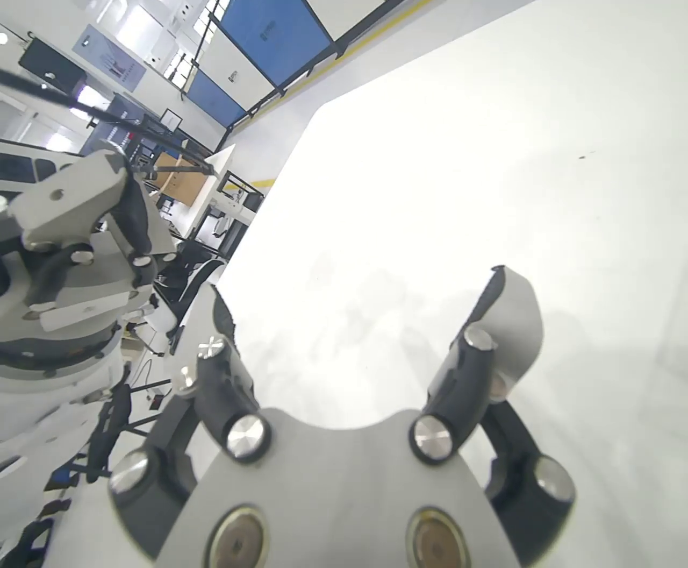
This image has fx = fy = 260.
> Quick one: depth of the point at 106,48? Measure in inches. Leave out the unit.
137.5
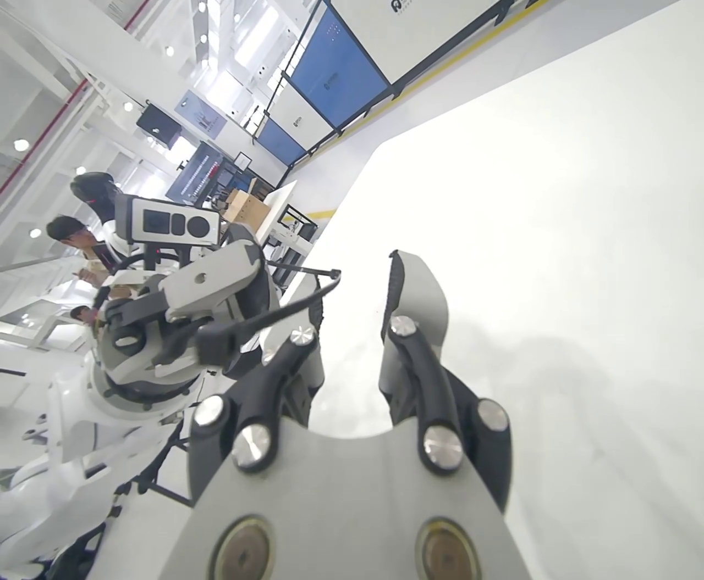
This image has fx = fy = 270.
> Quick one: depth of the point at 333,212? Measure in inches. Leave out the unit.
96.1
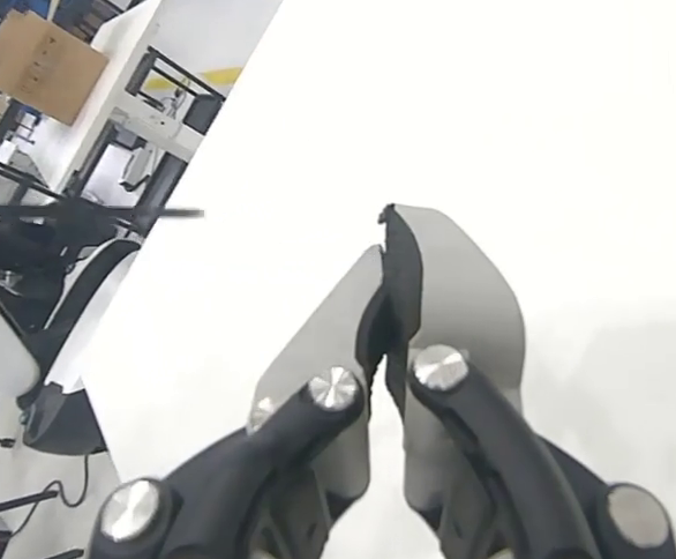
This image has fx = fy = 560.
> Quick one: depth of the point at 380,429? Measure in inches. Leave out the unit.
9.4
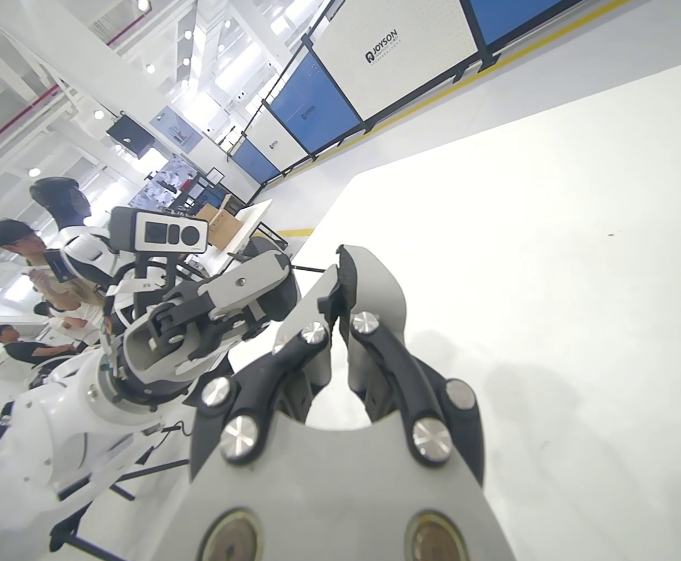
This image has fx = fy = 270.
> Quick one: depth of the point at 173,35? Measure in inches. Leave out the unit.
157.5
